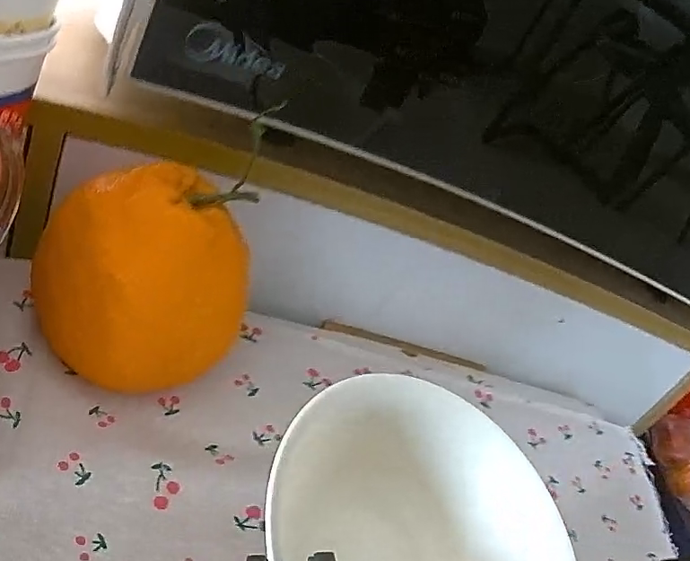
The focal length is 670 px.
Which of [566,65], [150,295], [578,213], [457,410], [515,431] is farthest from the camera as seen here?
[515,431]

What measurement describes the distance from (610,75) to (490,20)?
6.4 cm

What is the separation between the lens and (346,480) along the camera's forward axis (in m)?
0.186

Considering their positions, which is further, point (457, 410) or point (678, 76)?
point (678, 76)

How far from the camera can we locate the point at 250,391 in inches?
12.19

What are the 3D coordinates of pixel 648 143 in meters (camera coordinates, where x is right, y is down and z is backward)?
(0.145, -0.071, -0.294)

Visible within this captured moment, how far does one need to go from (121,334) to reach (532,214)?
0.627 ft

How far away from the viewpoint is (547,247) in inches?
15.71

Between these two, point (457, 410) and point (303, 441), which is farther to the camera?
point (457, 410)

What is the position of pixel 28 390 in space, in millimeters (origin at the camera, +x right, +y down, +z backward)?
(-128, 41, -247)

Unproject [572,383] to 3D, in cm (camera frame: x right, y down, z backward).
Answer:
(16.1, 6.8, -45.1)

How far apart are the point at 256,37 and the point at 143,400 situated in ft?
0.515

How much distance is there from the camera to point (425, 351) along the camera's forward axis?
0.407 m

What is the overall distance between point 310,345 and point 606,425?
22.1 centimetres

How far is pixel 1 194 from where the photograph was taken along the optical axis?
25.5 cm

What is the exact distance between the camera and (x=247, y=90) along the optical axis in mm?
251

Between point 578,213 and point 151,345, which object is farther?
point 578,213

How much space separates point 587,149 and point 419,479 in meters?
0.178

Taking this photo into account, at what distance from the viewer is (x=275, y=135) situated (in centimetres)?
34.3

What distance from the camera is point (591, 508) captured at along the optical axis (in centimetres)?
36.7

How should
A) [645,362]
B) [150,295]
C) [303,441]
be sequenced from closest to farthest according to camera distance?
[303,441]
[150,295]
[645,362]

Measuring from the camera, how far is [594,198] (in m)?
0.307

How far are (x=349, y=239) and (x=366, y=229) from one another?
0.011 metres
